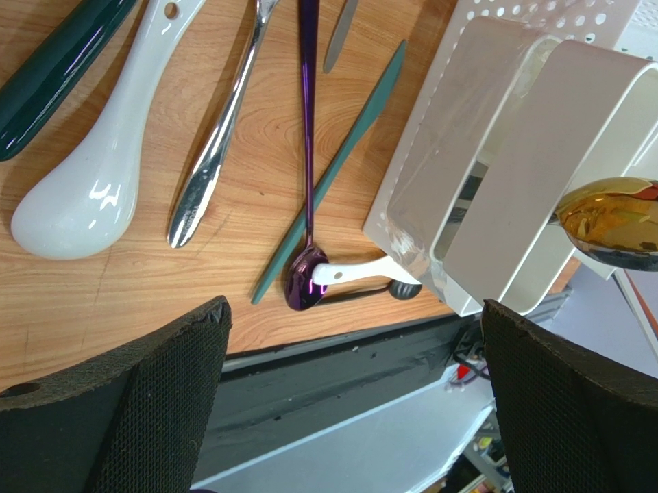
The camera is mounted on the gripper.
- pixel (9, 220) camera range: 0.191 m
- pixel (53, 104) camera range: 0.167 m
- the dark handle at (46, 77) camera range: 0.161 m
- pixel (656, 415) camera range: 0.058 m
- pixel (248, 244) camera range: 0.278 m
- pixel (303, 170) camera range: 0.271 m
